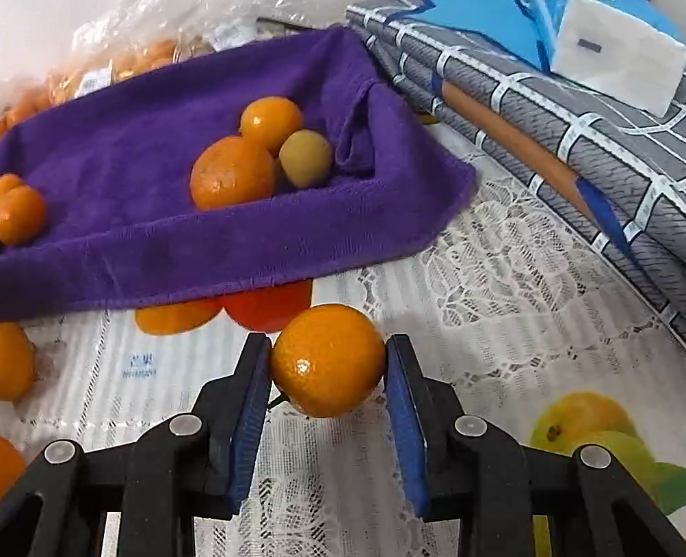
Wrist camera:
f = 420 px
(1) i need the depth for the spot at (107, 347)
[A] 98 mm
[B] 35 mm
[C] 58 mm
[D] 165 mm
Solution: D
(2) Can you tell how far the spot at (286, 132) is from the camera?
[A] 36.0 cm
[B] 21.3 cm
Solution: B
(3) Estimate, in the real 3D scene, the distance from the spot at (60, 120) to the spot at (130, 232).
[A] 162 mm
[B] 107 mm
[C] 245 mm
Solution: C
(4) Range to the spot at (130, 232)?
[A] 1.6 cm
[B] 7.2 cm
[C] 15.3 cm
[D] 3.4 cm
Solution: C
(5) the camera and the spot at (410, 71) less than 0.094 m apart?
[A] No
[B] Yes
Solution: A
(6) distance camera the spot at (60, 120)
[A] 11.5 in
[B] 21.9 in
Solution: A
